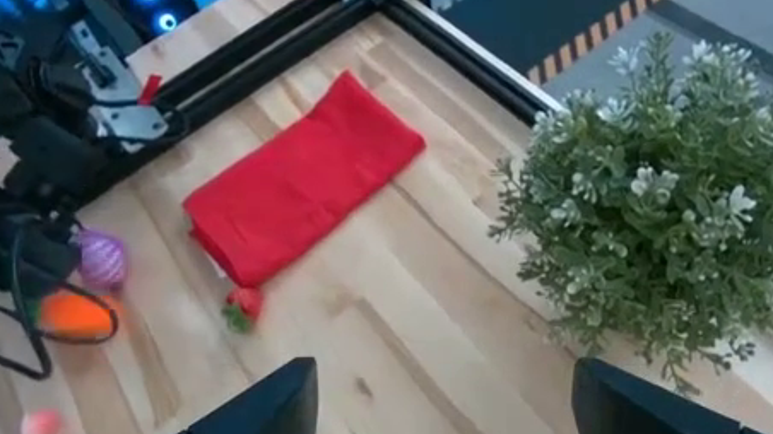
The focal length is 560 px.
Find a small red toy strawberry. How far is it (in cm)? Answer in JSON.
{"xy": [241, 311], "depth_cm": 47.9}
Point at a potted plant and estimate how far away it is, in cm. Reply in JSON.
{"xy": [678, 185], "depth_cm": 27.1}
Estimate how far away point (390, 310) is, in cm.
48.3
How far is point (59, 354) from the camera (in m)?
0.523
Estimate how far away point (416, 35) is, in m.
0.634
